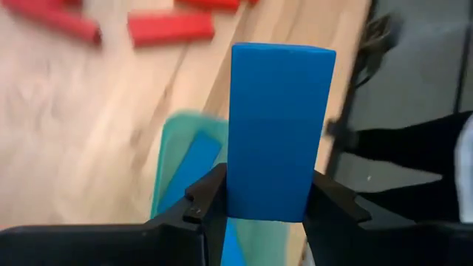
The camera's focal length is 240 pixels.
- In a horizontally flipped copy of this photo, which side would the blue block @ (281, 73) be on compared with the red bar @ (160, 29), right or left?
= left
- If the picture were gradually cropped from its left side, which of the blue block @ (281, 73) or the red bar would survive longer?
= the blue block
